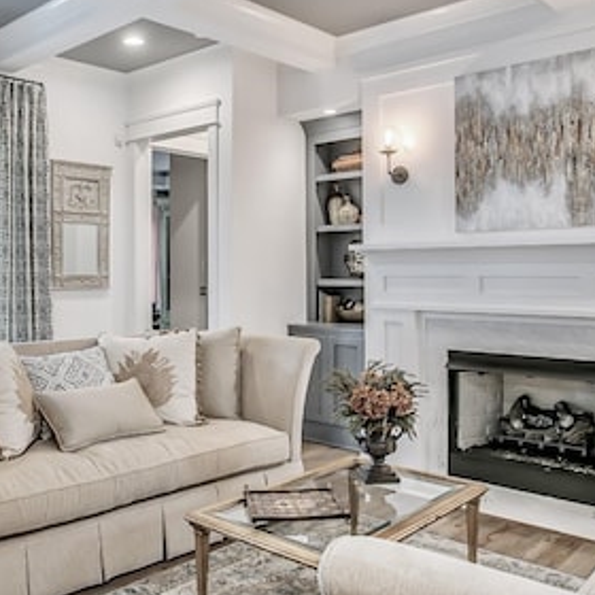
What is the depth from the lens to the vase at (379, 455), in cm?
258.6
